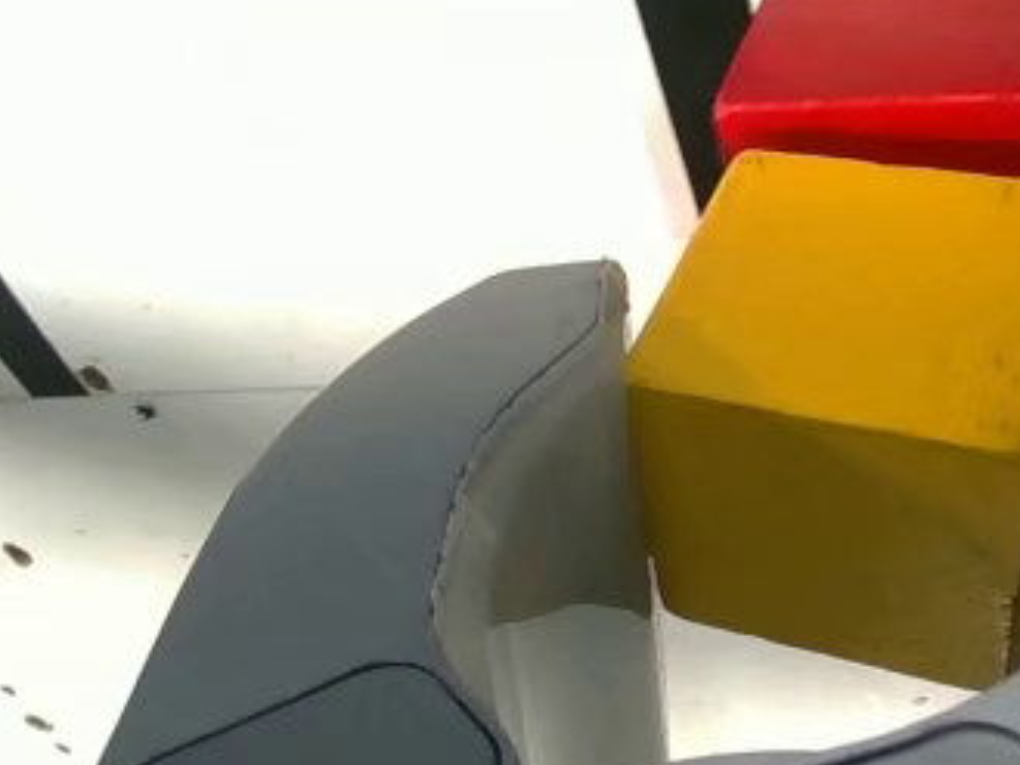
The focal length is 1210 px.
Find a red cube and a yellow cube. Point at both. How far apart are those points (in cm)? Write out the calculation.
Red cube: pixel (897, 63), depth ≈ 14.8 cm
Yellow cube: pixel (854, 332), depth ≈ 11.3 cm
Difference in the image plane ≈ 3.6 cm
Depth difference = 14.8 - 11.3 = 3.5 cm
Total distance = sqrt(difference in the image plane^2 + depth difference^2) = sqrt(3.6^2 + 3.5^2) = 5.0 cm
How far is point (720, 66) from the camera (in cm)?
19.2
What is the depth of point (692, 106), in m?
0.199
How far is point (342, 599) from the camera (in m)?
0.082
